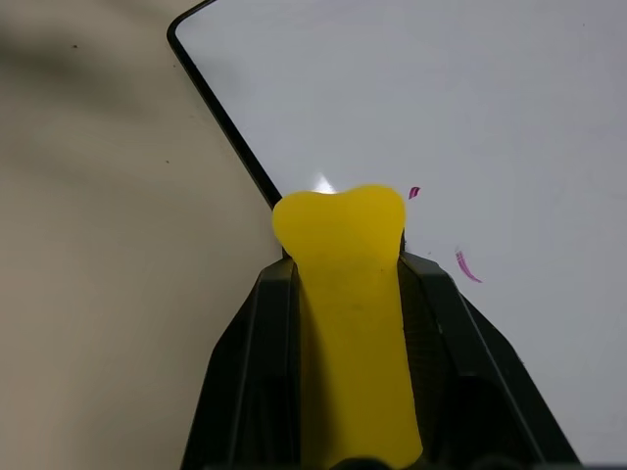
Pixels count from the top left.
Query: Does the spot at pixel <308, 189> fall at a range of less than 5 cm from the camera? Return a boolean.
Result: False
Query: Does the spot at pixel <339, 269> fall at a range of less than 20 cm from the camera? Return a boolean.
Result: True
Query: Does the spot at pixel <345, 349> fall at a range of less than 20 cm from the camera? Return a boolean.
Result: True
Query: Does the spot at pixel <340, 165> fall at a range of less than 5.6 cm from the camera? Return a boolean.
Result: False
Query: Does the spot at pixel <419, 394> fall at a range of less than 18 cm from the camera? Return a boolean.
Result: True
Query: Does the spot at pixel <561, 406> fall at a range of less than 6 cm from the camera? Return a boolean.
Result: False
